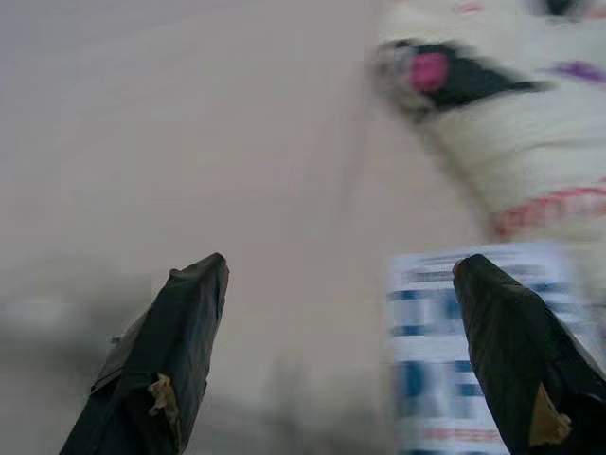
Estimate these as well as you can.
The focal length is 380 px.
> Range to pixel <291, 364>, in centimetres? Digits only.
31.5
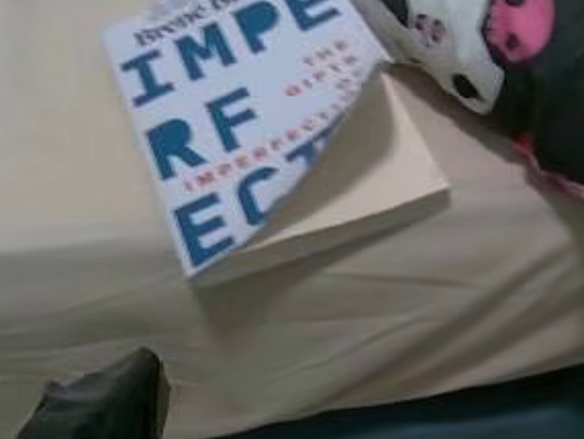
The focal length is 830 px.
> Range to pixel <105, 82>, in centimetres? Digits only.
58.2
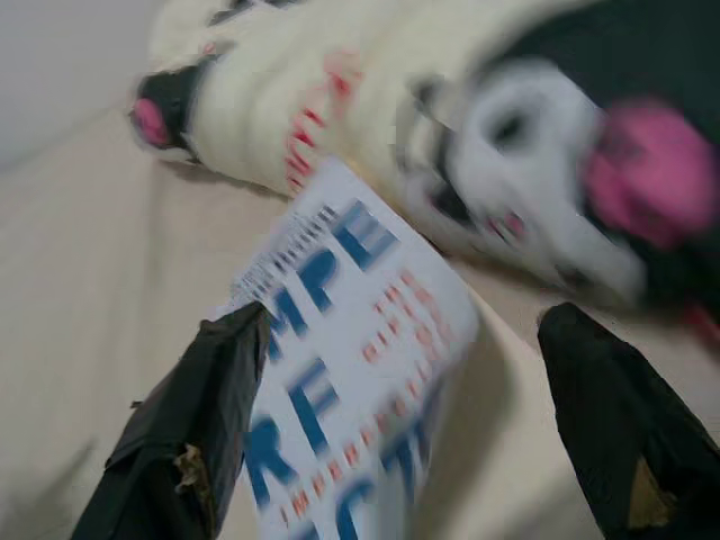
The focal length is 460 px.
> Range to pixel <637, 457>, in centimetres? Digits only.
6.8
